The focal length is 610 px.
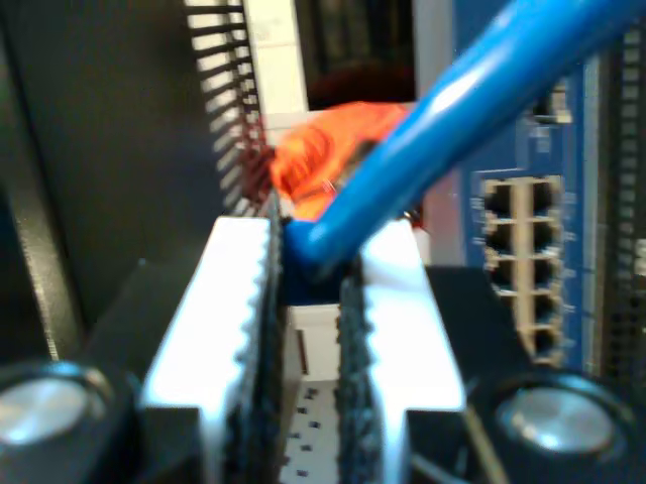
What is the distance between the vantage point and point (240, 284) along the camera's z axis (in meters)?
0.087

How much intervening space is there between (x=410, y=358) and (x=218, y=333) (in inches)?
0.93

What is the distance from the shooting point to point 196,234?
16.77 inches

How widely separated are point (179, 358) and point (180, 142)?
358mm

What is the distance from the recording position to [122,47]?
0.344 m

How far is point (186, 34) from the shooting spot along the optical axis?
0.439 meters

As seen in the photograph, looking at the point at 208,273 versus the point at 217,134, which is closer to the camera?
the point at 208,273

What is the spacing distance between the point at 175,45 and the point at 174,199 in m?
0.107

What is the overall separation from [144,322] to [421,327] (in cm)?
3.5

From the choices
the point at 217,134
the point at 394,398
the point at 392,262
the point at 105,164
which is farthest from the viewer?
the point at 217,134

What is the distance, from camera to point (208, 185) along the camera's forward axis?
0.456 metres

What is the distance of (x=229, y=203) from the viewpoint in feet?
1.639

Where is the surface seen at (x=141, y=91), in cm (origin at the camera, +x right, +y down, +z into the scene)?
(-11.1, -8.7, 36.3)

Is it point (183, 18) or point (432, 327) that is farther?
point (183, 18)

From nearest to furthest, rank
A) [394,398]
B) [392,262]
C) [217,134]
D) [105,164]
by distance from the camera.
[394,398]
[392,262]
[105,164]
[217,134]

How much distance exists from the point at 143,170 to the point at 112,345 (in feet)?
0.987

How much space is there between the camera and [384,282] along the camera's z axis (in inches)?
3.47

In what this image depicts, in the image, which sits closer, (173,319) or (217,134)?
(173,319)

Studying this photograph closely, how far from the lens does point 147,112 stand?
0.368 metres

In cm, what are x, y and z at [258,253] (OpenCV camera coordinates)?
(-1.1, 0.2, 9.5)

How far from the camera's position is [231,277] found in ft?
0.290

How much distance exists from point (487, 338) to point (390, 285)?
1.6cm

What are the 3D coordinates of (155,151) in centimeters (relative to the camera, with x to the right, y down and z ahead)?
(-10.6, -5.4, 37.5)
